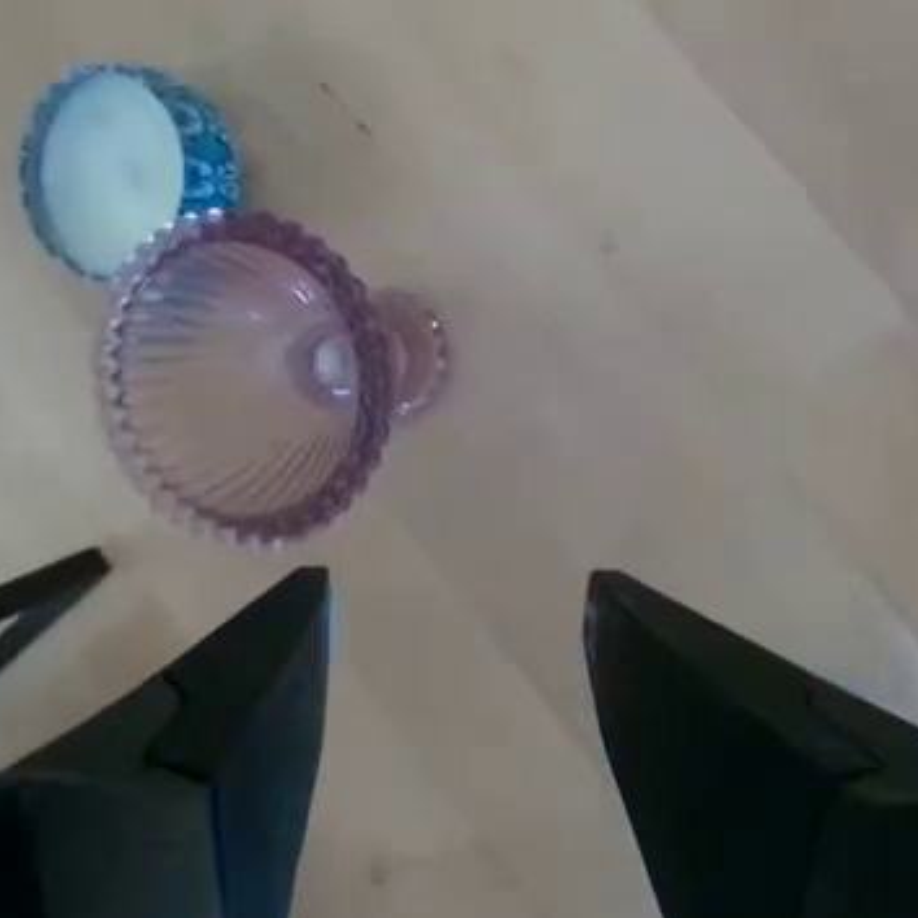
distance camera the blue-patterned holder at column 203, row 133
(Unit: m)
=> 0.232 metres.
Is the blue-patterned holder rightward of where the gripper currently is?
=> Nope.
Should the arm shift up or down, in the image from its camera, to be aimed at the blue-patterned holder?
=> Up.
